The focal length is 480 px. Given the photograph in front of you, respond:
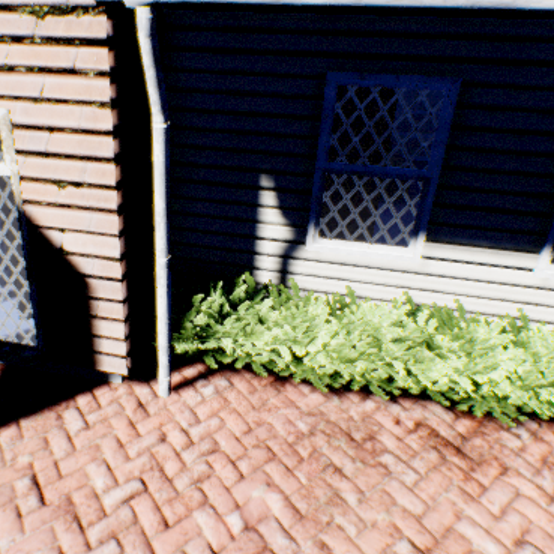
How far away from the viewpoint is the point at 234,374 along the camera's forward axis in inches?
185

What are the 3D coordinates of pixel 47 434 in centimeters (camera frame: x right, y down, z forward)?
(-190, 130, 376)

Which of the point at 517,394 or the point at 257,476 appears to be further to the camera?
the point at 517,394

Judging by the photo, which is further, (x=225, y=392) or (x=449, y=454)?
(x=225, y=392)

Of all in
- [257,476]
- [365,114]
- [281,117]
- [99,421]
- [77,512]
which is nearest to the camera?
[77,512]

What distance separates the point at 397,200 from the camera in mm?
9842

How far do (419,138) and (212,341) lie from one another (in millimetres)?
11139

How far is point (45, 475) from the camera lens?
11.2ft

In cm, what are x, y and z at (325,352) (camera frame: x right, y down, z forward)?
(40, 68, 445)

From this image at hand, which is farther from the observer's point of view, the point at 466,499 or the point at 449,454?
the point at 449,454

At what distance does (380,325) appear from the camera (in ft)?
14.5

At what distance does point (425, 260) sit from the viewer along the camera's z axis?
4.67 metres

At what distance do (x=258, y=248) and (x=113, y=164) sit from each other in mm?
1818

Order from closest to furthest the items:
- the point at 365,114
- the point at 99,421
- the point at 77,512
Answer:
the point at 77,512, the point at 99,421, the point at 365,114

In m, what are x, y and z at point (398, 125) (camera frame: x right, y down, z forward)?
(3.21, -4.14, 13.55)

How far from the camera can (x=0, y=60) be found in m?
3.14

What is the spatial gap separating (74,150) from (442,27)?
295 cm

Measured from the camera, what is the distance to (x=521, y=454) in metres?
4.14

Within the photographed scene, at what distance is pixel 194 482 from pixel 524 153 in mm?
3683

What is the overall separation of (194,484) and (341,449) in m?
1.21

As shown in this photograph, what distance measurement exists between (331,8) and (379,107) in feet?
6.40

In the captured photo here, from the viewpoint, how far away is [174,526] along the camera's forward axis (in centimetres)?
319

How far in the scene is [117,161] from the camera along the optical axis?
135 inches
